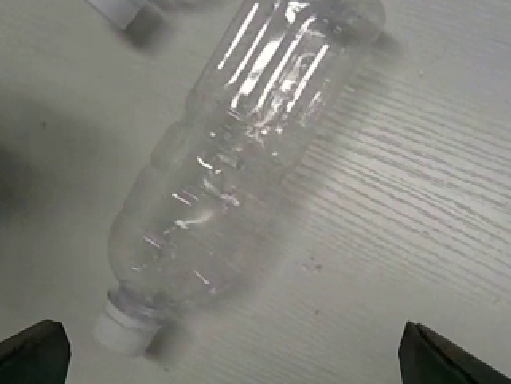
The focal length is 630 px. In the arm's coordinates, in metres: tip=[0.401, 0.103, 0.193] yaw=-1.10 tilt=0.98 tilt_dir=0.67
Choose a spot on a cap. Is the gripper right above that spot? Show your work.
Cap: pixel (123, 333)
Spot straight below the gripper: (345, 321)
Error right in the picture: about -0.104 m
Error up in the picture: about -0.006 m
Picture right, in the arm's axes = (cos(yaw), sin(yaw)) = (cos(-1.10), sin(-1.10)) = (0.454, -0.891)
Picture up, in the arm's axes = (-sin(yaw), cos(yaw)) = (0.891, 0.454)
Move = error right * picture right + error up * picture up = -0.104 * (0.454, -0.891) + (-0.006) * (0.891, 0.454) = (-0.053, 0.090) m
New position = tip + move = (0.401, 0.103) + (-0.053, 0.090) = (0.348, 0.193) m
Distance to move = sqrt((-0.053)^2 + 0.090^2) = 0.104 m
Lined up (within 0.02 m)? 0.104 >= 0.02, so no
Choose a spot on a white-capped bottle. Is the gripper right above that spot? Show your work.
White-capped bottle: pixel (190, 222)
Spot straight below the gripper: (345, 321)
Error right in the picture: about -0.084 m
Error up in the picture: about 0.053 m
Picture right, in the arm's axes = (cos(yaw), sin(yaw)) = (cos(-1.10), sin(-1.10)) = (0.454, -0.891)
Picture up, in the arm's axes = (-sin(yaw), cos(yaw)) = (0.891, 0.454)
Move = error right * picture right + error up * picture up = -0.084 * (0.454, -0.891) + 0.053 * (0.891, 0.454) = (0.009, 0.099) m
New position = tip + move = (0.401, 0.103) + (0.009, 0.099) = (0.410, 0.202) m
Distance to move = sqrt(0.009^2 + 0.099^2) = 0.099 m
Lined up (within 0.02 m)? 0.099 >= 0.02, so no
